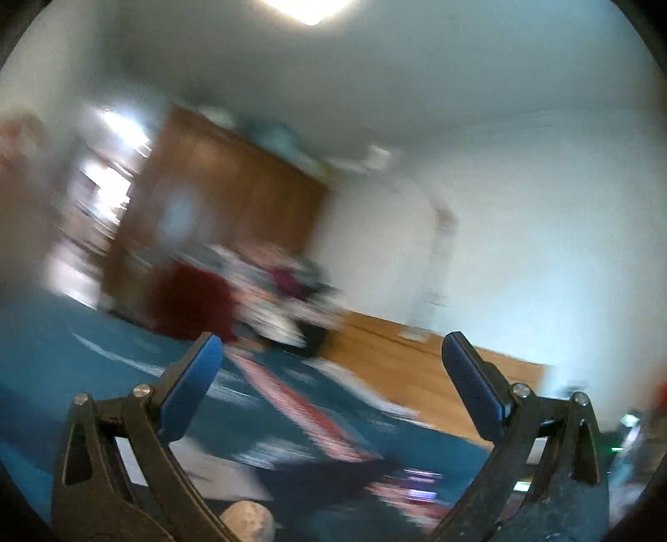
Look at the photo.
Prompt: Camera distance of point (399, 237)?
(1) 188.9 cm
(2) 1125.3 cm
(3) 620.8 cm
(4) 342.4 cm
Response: (1)

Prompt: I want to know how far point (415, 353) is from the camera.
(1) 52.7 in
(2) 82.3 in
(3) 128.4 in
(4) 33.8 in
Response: (1)

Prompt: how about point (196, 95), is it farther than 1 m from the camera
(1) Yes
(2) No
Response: (1)

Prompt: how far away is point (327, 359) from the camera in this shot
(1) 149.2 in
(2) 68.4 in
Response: (2)

